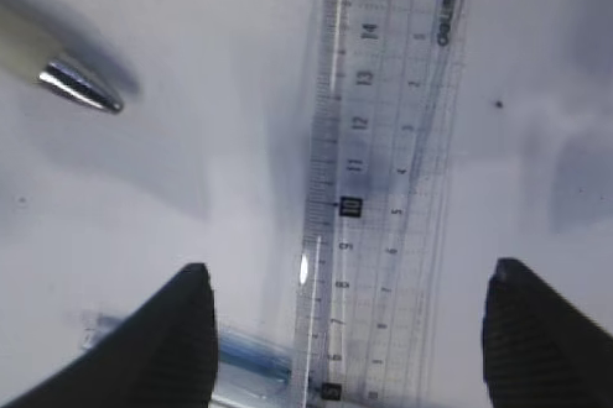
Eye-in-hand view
### Turn this picture upside down. Is the ruler seen at 380,176 then on the left or right of the pen seen at 252,378? Return JSON.
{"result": "left"}

### If the image is rotated 180 degrees, which side of the ruler seen at 380,176 does the pen seen at 252,378 end up on: left or right? Return JSON.
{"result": "right"}

### Trimming the image upward from its lower edge, which of the pen seen at 252,378 or the ruler seen at 380,176 is the last to be trimmed off? Return JSON.
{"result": "the ruler"}

